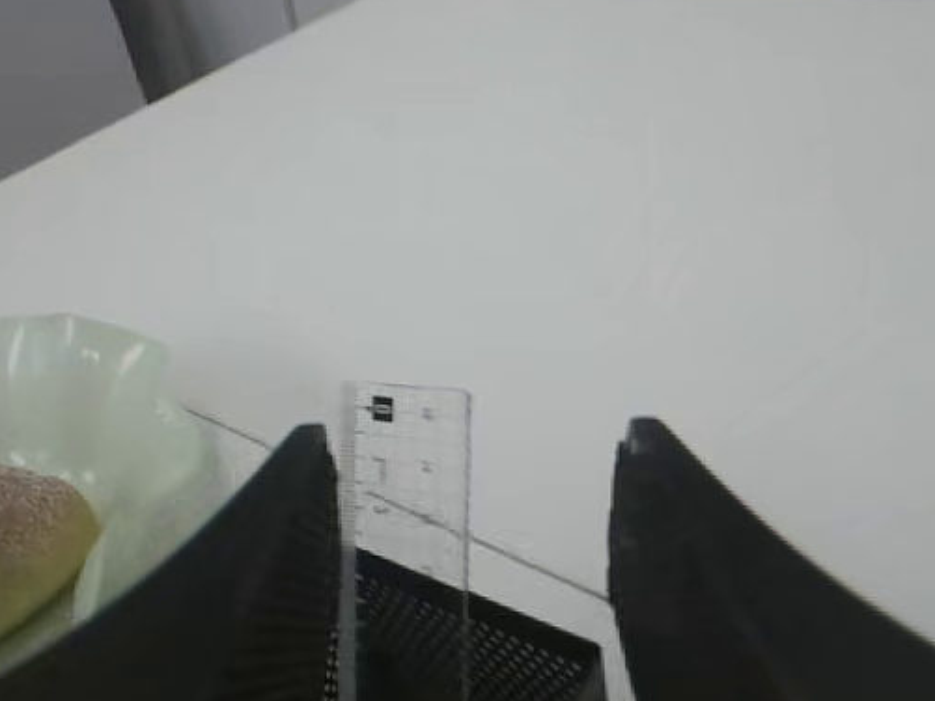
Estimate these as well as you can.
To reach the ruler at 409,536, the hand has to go left.
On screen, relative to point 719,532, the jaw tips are higher.
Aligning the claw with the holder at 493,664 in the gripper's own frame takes 0.005 metres right and 0.074 metres down.
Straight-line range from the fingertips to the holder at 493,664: 0.081 metres.
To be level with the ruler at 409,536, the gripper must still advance 0.042 metres.
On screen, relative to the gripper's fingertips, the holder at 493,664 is lower.
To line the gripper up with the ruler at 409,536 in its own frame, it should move 0.011 metres left and 0.052 metres down.
